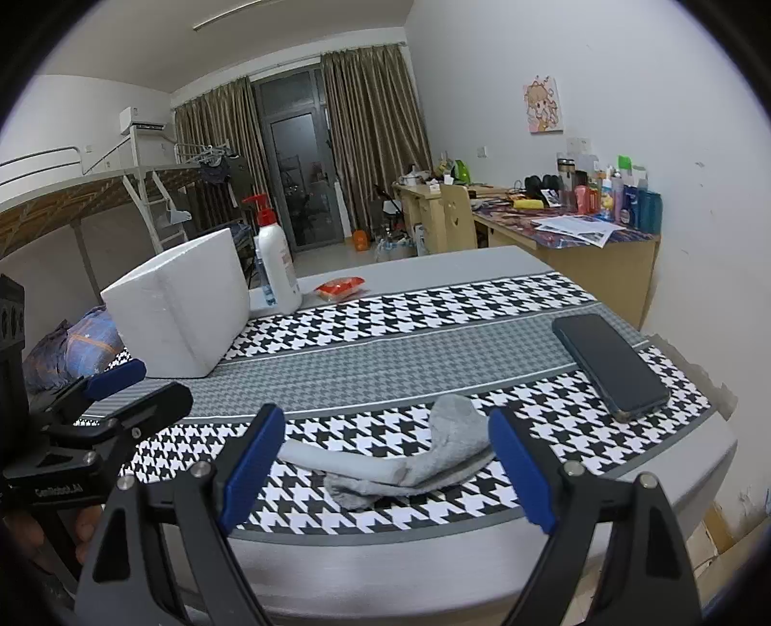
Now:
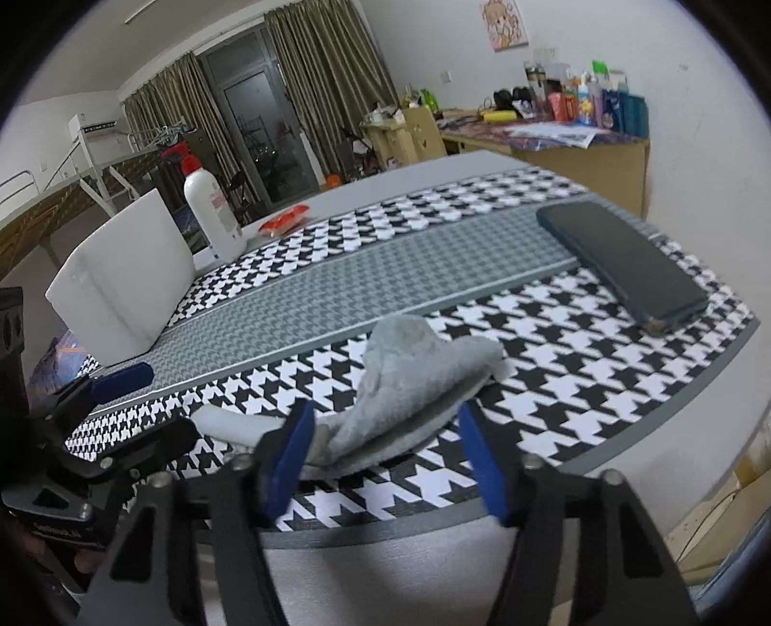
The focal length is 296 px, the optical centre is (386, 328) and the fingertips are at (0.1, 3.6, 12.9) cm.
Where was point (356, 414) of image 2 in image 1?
[434, 456]
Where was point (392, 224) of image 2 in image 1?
[438, 314]
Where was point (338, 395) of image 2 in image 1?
[406, 445]
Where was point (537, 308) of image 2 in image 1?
[543, 399]
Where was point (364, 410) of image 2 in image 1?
[439, 454]
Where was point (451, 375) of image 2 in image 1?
[489, 438]
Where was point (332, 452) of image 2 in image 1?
[417, 478]
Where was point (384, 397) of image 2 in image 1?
[451, 447]
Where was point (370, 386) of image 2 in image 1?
[442, 440]
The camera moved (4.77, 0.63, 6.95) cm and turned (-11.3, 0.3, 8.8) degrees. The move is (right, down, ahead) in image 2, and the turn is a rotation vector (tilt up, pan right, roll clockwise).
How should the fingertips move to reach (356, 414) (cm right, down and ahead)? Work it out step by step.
In image 1: (434, 456)
Lens distortion: too large to triangulate
Depth ≈ 11.7 cm
Right of the camera = (x - centre x) × depth / focal length = (356 - 386) × 11.7 / 296 = -1.2 cm
Down from the camera = (y - centre y) × depth / focal length = (414 - 328) × 11.7 / 296 = 3.4 cm
From the fingertips = (right, down, depth) - fingertips = (-1.2, 3.4, 11.7) - (0.1, 3.6, 12.9) = (-1.3, -0.2, -1.2) cm
If I closed now, would that point be between the fingertips? yes
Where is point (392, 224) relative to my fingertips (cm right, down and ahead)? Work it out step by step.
In image 1: (438, 314)
Lens distortion: small
With the camera's turn undone = (438, 314) rotated by (11.3, -0.3, -8.8) degrees = (431, 246)
Parallax in x = 431 - 392 = 39 px
Pixels from centre = 431 - 386 = 45 px
Depth = (focal length × move right - pixels from centre × move ahead) / parallax = (296 × 4.77 - 45 × 6.95) / 39 = (1411.92 - 312.75) / 39 = 1099.17 / 39 = 28.2 cm
Right of the camera ≈ 0.6 cm
Down from the camera ≈ -10.3 cm
From the fingertips = (right, down, depth) - fingertips = (0.6, -10.3, 28.2) - (0.1, 3.6, 12.9) = (0.5, -13.9, 15.3) cm
If I closed now, would that point be between the fingertips? no
